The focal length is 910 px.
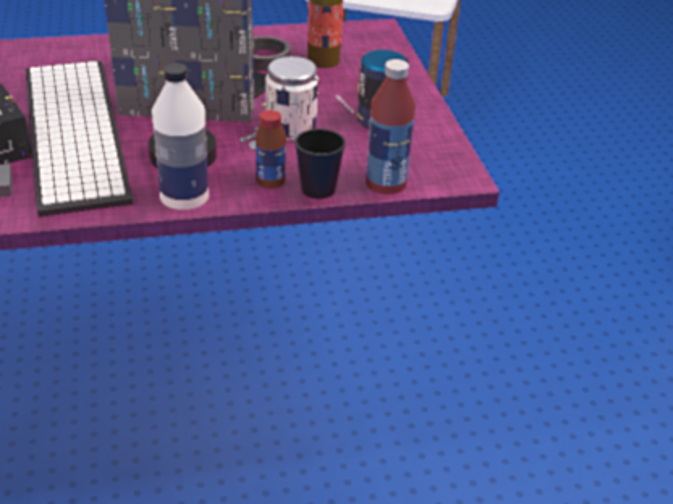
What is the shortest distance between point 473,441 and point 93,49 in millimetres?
1120

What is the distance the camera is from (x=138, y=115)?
1.469 m

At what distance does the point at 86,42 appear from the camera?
1.674m

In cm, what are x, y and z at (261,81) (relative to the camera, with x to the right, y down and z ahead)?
(-13.0, -29.3, 156.4)

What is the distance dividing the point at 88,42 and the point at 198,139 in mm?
581

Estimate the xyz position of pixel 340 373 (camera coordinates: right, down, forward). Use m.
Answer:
(0.008, 0.284, 2.111)

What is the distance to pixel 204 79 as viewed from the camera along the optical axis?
142.5cm

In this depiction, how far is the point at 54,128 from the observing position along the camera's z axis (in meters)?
1.398

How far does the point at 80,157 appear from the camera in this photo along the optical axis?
1.336m

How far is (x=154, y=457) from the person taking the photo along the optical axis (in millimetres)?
1890

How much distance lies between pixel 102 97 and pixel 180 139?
1.132 feet

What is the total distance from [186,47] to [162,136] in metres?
0.245

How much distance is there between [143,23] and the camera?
1371 mm

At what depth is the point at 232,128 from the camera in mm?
1453

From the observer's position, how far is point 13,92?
1.515 meters

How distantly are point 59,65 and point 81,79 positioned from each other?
76mm

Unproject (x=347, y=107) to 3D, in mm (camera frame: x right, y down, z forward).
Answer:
(16, -240, 1517)

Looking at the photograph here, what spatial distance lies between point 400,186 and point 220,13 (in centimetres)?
37.3
